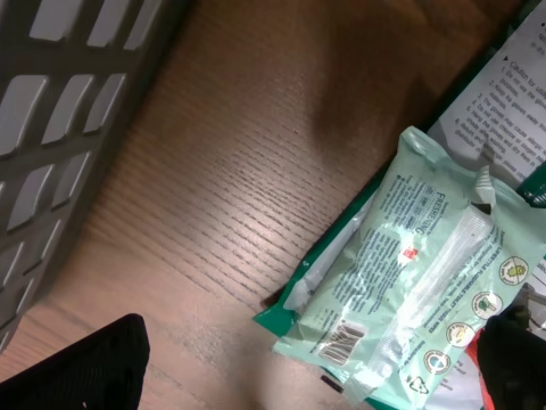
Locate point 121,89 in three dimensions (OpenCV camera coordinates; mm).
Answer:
(-62, -48, 158)

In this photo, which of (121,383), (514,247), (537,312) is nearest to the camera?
(121,383)

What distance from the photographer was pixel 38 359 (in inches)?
10.81

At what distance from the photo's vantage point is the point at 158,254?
0.23m

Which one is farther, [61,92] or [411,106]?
[411,106]

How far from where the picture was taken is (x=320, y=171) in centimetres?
19.2

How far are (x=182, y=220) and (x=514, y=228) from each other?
0.17 meters

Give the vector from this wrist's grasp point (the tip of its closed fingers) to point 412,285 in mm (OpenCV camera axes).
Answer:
(55, 3, 68)

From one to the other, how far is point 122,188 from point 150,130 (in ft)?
0.13

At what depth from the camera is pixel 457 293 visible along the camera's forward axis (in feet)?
0.51

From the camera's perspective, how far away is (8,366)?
0.923 ft

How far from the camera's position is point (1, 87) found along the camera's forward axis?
0.10 meters

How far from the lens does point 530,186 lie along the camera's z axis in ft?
0.52

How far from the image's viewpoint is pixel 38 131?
122 millimetres

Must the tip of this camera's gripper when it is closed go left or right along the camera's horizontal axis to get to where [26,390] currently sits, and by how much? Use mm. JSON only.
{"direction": "left", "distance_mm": 49}

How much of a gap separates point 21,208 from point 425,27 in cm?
18.2

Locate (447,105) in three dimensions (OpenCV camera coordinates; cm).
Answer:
(8.0, -4.6, 16.1)

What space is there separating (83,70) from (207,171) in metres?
0.09

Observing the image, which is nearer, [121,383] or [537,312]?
[121,383]

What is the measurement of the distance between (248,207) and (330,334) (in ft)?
0.26

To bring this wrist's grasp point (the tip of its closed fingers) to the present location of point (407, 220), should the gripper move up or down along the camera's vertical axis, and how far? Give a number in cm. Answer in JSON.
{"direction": "up", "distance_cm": 2.7}

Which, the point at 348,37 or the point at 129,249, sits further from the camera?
the point at 129,249

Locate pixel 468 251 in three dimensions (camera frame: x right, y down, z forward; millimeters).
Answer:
(84, 20, 151)

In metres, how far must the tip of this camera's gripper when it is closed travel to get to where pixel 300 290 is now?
0.10

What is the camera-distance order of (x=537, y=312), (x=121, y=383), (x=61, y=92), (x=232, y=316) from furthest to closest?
1. (x=232, y=316)
2. (x=537, y=312)
3. (x=61, y=92)
4. (x=121, y=383)

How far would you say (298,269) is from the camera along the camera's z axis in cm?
20.1

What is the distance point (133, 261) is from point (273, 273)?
0.09 meters
